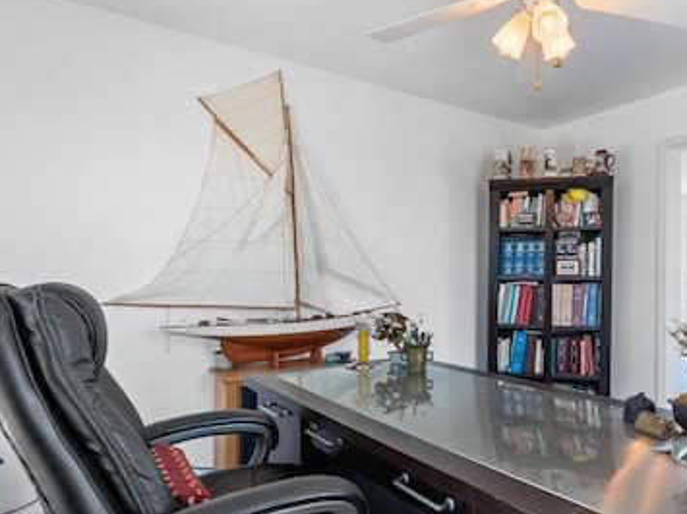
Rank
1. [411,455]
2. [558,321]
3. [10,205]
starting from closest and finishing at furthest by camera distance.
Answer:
1. [411,455]
2. [10,205]
3. [558,321]

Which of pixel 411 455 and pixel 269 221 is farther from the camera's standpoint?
pixel 269 221

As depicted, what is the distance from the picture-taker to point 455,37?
2.59m

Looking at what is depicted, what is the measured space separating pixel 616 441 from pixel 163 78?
269 cm

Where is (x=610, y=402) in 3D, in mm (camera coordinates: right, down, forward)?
(803, 439, 1358)

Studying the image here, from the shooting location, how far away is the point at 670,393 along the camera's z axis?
316 centimetres

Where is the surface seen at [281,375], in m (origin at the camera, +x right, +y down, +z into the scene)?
(-0.21, 0.45, 1.97)

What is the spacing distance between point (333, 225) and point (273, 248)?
1.33ft

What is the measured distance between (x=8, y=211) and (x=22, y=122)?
1.31ft

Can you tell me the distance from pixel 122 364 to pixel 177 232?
2.28 ft

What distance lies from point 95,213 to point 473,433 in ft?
7.21

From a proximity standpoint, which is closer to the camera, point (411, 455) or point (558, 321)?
point (411, 455)

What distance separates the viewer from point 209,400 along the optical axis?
285 cm

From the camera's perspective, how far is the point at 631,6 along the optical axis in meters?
1.56

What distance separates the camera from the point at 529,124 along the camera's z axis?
3868 millimetres

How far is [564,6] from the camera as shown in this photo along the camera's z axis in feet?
7.22

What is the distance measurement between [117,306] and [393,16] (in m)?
1.92

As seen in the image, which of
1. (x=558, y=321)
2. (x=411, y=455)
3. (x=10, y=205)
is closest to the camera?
(x=411, y=455)

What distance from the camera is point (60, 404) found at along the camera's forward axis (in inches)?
37.8

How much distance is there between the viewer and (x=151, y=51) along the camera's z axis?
2827 mm

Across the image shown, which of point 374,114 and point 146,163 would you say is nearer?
point 146,163

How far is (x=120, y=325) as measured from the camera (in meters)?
2.71

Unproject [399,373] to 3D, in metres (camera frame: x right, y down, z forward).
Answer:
(0.24, 0.46, 1.95)
